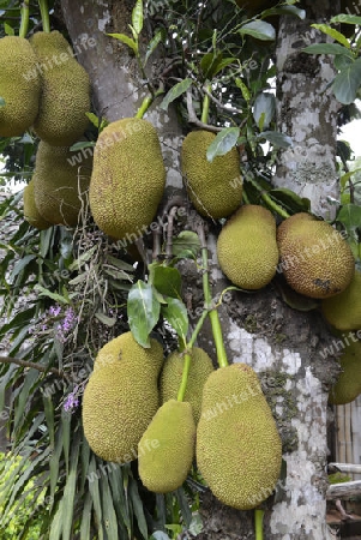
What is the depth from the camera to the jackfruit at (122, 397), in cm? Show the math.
Edges: (152, 339), (111, 462)
Real size parallel to the image plane ≈ 20.0 cm
Size in the image = sqrt((152 - 111)^2 + (462 - 339)^2) = 130 px
Focal length ≈ 540 px
Depth = focal length * real size / size in the image = 540 * 20.0 / 130 = 83.1 cm
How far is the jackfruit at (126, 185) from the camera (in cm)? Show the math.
Edges: (135, 117), (120, 239)
Real size parallel to the image plane ≈ 21.4 cm
Size in the image = sqrt((135 - 120)^2 + (239 - 117)^2) = 123 px
Depth = focal length * real size / size in the image = 540 * 21.4 / 123 = 94.0 cm
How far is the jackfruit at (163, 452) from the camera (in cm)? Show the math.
Edges: (171, 399), (162, 493)
Real size parallel to the image plane ≈ 13.4 cm
Size in the image = sqrt((171 - 162)^2 + (493 - 399)^2) = 94 px
Depth = focal length * real size / size in the image = 540 * 13.4 / 94 = 77.0 cm
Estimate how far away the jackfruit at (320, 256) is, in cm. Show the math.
Edges: (311, 215), (311, 298)
Real size parallel to the image plane ≈ 14.2 cm
Size in the image = 298 - 215 = 83 px
Depth = focal length * real size / size in the image = 540 * 14.2 / 83 = 92.4 cm
